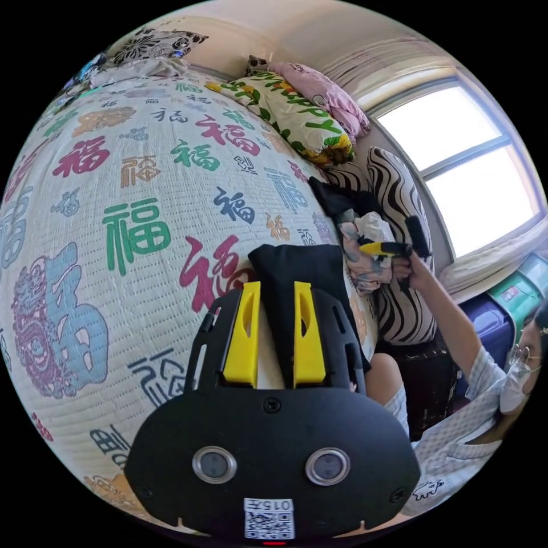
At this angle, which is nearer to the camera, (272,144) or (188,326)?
(188,326)

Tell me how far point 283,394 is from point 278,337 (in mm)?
225

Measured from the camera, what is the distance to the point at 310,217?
531 millimetres

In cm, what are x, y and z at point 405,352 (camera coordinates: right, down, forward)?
(64.3, 36.2, 60.7)

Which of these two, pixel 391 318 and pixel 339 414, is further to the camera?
pixel 391 318

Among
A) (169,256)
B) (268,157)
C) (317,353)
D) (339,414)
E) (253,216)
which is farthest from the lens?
(268,157)

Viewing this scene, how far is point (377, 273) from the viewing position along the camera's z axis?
61.3 centimetres

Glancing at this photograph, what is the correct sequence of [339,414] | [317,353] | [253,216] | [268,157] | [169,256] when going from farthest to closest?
[268,157] > [253,216] > [169,256] > [317,353] > [339,414]

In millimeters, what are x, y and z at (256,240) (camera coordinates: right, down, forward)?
(-44, -82, 327)

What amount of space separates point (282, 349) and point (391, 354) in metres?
0.718

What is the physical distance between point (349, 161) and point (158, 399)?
150.0 cm

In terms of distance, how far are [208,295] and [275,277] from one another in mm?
111

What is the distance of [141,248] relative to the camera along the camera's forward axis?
0.588 ft

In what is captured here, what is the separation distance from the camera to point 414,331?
0.546 meters

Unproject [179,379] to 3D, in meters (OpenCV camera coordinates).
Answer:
(-0.129, 0.130, 0.166)

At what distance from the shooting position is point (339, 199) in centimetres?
68.0

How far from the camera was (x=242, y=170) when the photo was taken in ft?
1.218

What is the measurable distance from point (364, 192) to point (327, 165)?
416 mm

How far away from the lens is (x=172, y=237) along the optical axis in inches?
8.43

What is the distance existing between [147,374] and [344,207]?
84.2 centimetres

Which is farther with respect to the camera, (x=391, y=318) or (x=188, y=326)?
(x=391, y=318)

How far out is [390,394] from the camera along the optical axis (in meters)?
0.422

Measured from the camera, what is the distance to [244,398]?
4.8 centimetres
